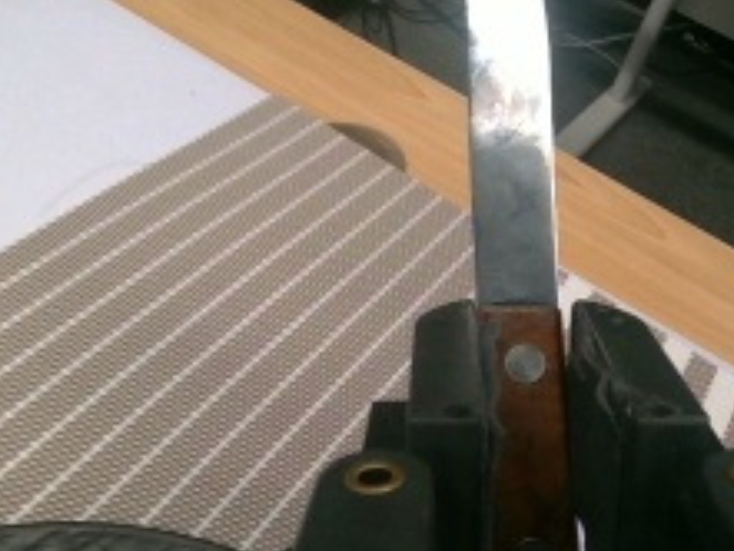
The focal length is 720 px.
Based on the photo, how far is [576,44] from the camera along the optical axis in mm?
1725

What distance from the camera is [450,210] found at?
29.8 centimetres

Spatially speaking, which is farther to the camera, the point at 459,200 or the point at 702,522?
the point at 459,200

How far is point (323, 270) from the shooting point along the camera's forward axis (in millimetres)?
266

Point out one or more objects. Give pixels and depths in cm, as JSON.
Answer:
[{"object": "knife", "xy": [513, 170], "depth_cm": 10.3}]

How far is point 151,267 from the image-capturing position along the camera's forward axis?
0.841 feet

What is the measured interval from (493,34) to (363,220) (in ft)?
0.567

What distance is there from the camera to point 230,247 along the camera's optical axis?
26.8 centimetres

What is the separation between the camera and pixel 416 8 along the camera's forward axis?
5.654ft

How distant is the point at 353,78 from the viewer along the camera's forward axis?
37.8cm

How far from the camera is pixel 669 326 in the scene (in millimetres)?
297

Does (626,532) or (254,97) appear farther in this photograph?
(254,97)

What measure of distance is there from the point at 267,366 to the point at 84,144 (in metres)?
0.121

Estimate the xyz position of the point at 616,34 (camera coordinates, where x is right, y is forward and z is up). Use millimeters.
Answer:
(625, 1772, 602)

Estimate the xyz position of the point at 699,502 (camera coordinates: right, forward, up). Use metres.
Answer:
(0.031, 0.063, -0.021)

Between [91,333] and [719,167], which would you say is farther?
[719,167]

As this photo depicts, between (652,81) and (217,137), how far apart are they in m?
1.603

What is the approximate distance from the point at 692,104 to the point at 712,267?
1483 mm
